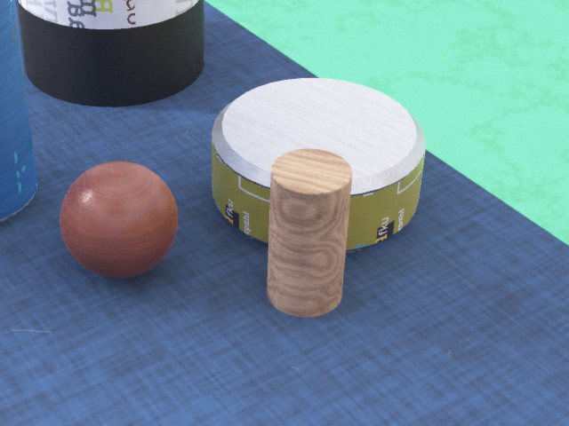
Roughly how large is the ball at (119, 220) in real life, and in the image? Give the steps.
Physical size ≈ 4.2 cm
Opposite edges: (60, 220), (177, 220)
Apparent size = 177 - 60 = 117 px
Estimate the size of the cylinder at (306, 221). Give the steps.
Physical size ≈ 6.0 cm
Opposite edges: (299, 316), (313, 148)
Apparent size = √((313 - 299)² + (316 - 148)²) = 169 px
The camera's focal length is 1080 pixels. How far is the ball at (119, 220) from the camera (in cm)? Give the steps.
Distance = focal length · physical size / apparent size = 1080 · 4.2 / 117 = 38.8 cm
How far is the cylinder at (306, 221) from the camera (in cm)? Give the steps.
Distance = focal length · physical size / apparent size = 1080 · 6.0 / 169 = 38.3 cm
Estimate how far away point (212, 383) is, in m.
0.36
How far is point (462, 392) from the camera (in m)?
0.36
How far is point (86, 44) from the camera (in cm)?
48.1
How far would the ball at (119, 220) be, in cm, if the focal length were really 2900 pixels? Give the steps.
Distance = focal length · physical size / apparent size = 2900 · 4.2 / 117 = 104.1 cm
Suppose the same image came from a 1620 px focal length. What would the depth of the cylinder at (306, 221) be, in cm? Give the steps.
Distance = focal length · physical size / apparent size = 1620 · 6.0 / 169 = 57.5 cm
